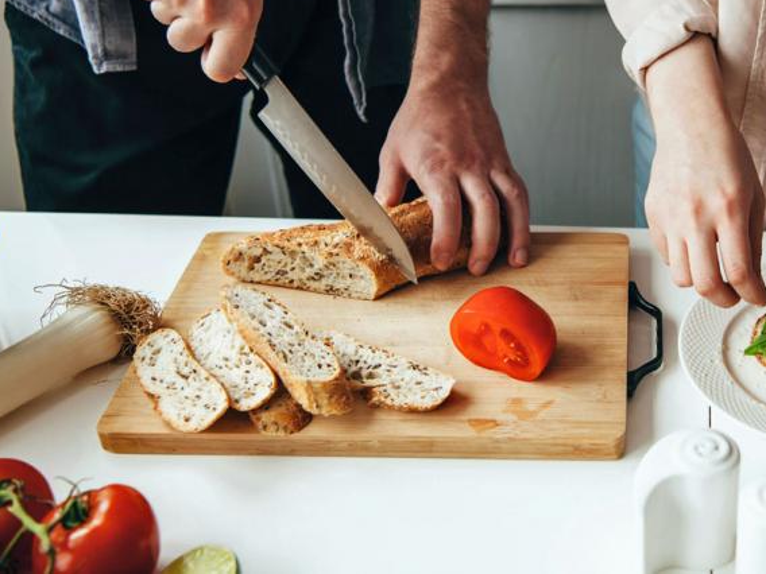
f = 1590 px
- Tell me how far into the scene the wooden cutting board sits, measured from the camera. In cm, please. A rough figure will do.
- 115cm
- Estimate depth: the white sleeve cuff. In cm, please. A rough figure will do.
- 116cm
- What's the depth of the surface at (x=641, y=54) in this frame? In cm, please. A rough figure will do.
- 116cm
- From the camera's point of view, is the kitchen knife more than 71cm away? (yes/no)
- yes
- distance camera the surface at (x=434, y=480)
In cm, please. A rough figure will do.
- 104cm
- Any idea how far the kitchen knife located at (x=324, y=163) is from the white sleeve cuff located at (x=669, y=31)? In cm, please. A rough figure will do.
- 27cm
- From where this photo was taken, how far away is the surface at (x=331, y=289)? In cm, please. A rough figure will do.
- 122cm
